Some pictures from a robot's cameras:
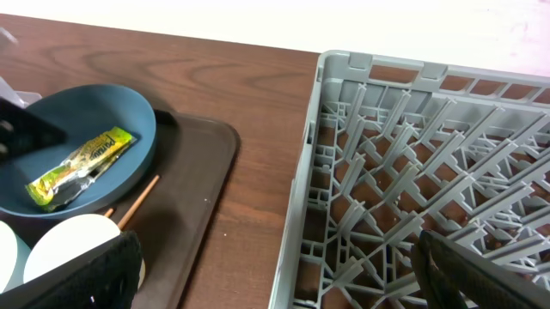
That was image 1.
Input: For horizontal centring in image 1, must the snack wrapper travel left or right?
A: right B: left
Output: A: right
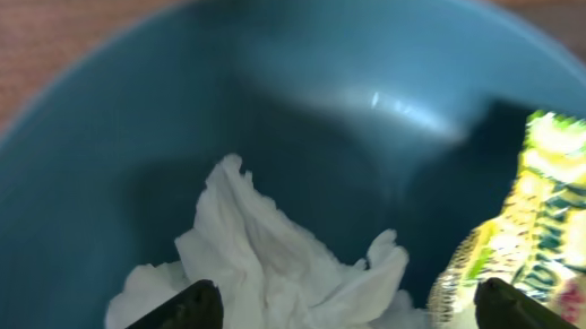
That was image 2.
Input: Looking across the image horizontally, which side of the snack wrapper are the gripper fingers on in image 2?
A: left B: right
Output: A: left
